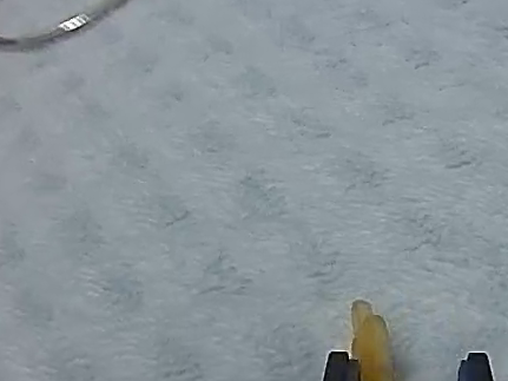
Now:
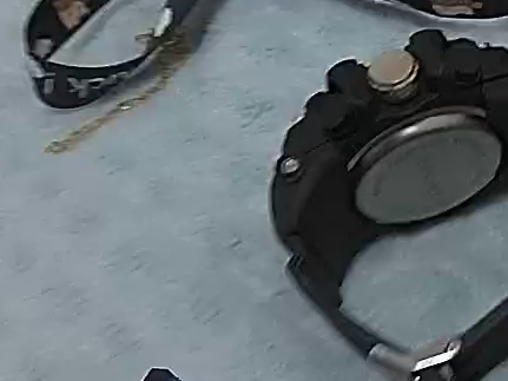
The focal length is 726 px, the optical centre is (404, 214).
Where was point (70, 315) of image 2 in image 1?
[494, 111]
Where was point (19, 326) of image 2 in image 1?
[429, 113]
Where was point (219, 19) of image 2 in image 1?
out of view
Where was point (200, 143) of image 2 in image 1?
out of view
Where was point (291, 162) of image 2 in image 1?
out of view
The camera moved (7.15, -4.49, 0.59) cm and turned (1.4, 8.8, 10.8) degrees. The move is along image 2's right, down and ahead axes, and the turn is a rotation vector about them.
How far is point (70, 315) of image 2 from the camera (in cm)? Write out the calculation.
Same point in image 1: (494, 111)
Lens distortion: too large to triangulate
Depth by eye ≈ 16.0 cm
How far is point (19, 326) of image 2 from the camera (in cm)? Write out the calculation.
Same point in image 1: (429, 113)
Lens distortion: too large to triangulate
Depth by eye ≈ 15.9 cm
